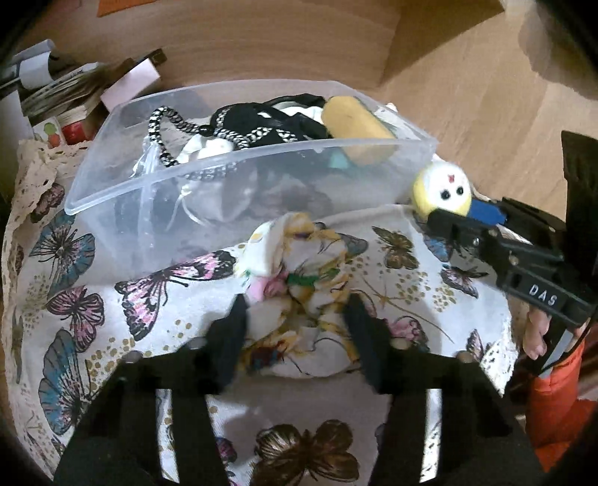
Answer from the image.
1. Taking depth into account, what's the distance between the surface at column 146, row 308 and the surface at column 371, row 331? Reply in plain English.
Roughly 4.6 inches in a straight line.
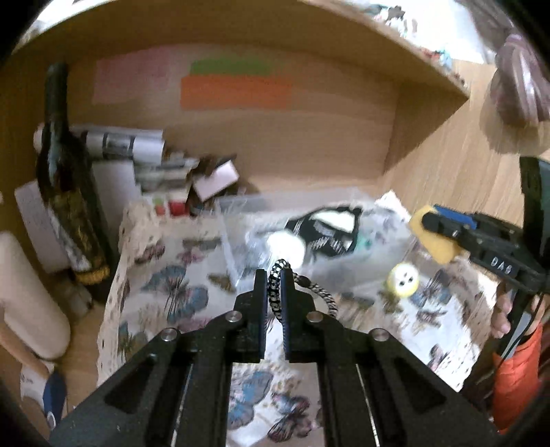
2. Taking depth into account, what's the distance between the surface at column 397, row 286 and the surface at column 411, row 108? Reply in plain English.
Roughly 17.8 inches in a straight line.
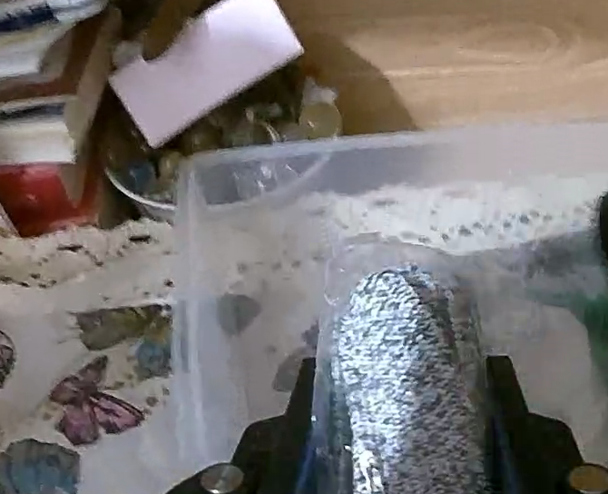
3. Taking depth into account, what's the distance between the surface at column 259, row 439 and the surface at column 291, row 251? Reply in plain English.
Roughly 5.4 inches in a straight line.
